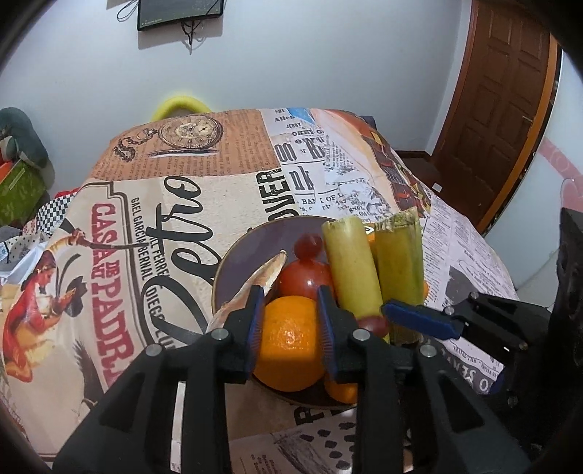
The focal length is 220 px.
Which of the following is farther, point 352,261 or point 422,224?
point 422,224

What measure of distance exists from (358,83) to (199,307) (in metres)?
1.507

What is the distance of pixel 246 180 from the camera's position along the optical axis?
0.325 m

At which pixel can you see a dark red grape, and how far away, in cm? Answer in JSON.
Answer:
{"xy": [308, 245], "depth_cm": 17.2}

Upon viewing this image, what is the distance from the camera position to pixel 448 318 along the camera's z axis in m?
0.108

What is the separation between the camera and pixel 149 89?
75.5 centimetres

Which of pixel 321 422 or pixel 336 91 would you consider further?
pixel 336 91

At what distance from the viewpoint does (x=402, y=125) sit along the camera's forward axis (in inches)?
60.30

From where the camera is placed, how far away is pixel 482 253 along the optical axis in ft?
0.896

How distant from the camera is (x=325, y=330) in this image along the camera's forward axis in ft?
0.295

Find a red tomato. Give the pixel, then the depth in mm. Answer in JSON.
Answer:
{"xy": [304, 279], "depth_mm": 162}

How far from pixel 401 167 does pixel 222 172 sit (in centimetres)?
34.4

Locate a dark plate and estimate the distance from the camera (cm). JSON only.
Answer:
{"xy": [240, 255], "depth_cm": 20.1}

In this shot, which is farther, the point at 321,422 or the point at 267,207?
the point at 267,207

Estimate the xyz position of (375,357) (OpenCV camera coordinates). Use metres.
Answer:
(0.028, 0.042, 0.065)

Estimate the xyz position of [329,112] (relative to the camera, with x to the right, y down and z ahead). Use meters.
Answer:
(0.089, -0.293, 0.473)

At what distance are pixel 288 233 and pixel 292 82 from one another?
3.824 ft

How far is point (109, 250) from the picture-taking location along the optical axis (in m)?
0.202

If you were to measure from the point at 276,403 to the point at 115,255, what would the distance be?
0.231 m

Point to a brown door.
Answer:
(502, 91)

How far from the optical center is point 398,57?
1051 millimetres
